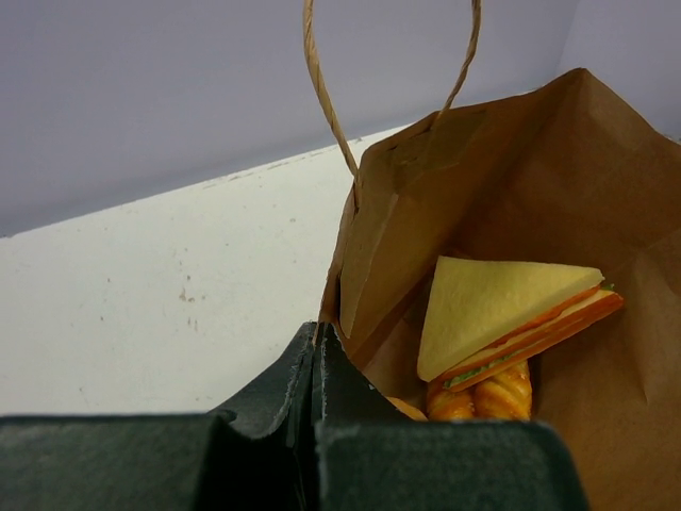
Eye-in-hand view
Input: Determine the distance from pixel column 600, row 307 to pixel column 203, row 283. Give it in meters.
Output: Straight line: 0.426 meters.
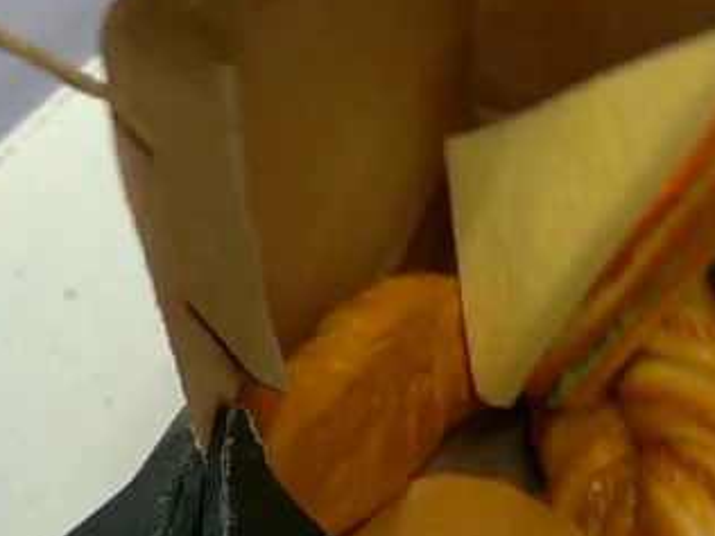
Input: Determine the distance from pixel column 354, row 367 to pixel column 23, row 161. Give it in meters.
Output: Straight line: 0.408 meters.
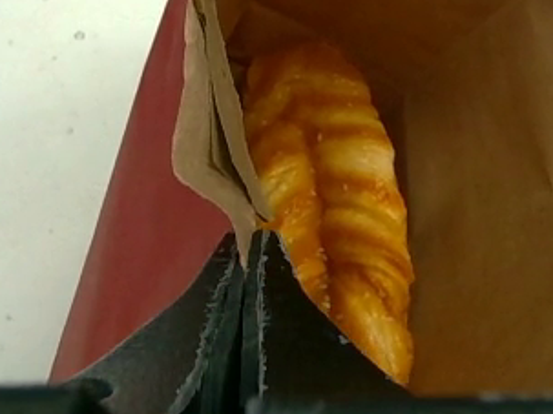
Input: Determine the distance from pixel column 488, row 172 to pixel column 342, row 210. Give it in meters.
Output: Straight line: 0.076 meters.
